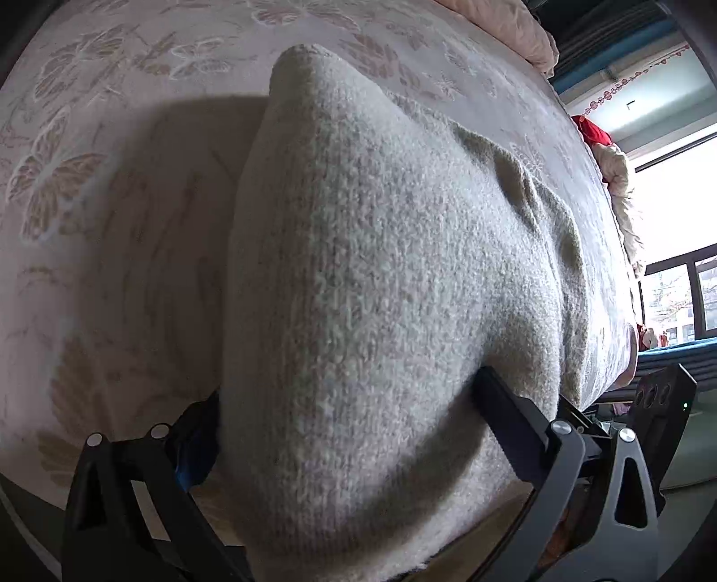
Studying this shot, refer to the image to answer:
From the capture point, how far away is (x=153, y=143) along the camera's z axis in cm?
10.2

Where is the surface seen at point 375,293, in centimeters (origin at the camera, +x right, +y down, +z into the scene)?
(0.5, 0.0, 7.5)

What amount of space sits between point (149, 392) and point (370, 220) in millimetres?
115

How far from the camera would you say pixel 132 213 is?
0.10 m

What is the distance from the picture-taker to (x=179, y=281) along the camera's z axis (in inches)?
4.04

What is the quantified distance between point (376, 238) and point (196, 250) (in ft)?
0.28

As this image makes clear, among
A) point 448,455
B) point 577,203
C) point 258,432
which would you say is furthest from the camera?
point 577,203

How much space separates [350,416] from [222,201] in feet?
0.36

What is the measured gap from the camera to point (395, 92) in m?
0.20

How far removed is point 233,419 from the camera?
6.9cm

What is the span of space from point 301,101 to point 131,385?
0.13 meters

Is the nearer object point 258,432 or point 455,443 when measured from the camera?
point 258,432

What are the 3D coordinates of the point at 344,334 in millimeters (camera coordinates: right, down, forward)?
(-3, 11, 69)

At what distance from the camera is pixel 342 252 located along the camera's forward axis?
7.2cm

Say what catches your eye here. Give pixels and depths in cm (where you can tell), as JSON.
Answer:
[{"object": "pink quilt", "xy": [533, 35]}, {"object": "butterfly-patterned bedspread", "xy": [90, 188]}, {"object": "red cloth", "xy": [591, 130]}, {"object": "cream knit sweater", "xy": [381, 268], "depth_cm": 7.7}, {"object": "window", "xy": [672, 215]}]

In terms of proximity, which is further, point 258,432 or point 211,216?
point 211,216

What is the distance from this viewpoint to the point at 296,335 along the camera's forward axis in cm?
6.7

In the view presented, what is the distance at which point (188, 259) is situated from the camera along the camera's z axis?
0.11m
